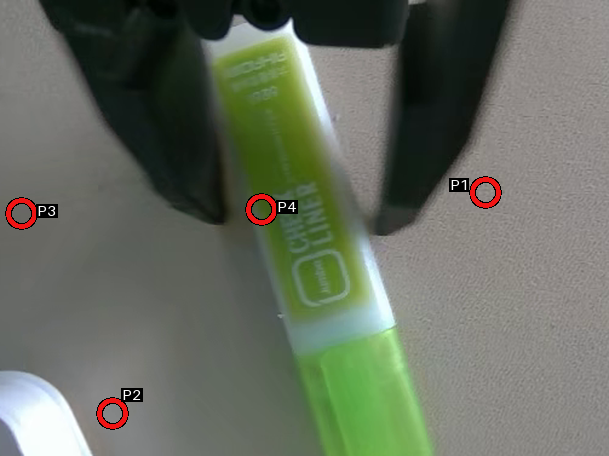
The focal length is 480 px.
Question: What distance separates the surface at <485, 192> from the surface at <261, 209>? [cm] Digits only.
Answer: 5.5

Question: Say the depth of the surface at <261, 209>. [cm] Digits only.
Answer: 10.7

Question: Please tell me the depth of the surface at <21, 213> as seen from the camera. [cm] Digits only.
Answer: 12.5

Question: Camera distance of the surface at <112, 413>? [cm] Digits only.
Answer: 12.3

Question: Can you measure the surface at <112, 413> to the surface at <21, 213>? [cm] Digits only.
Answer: 5.6

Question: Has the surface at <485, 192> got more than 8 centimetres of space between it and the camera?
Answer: yes

